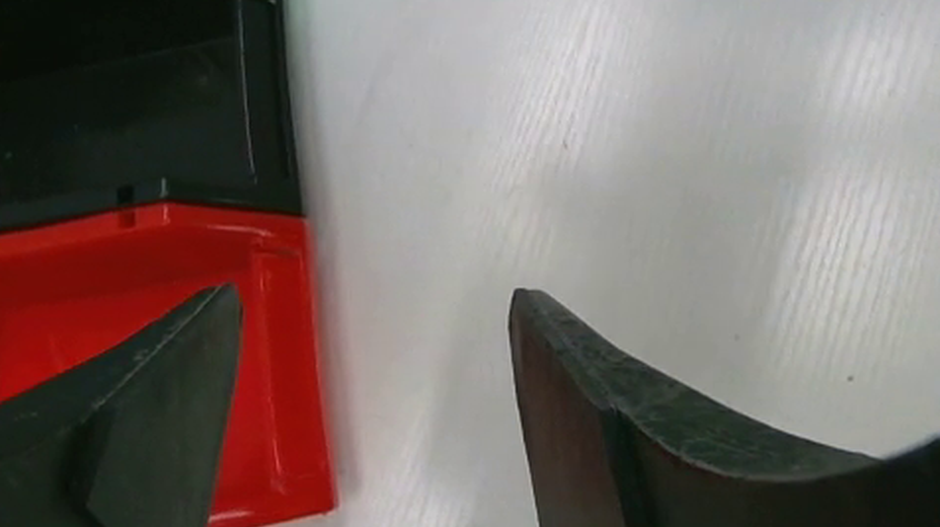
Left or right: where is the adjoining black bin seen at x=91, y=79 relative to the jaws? left
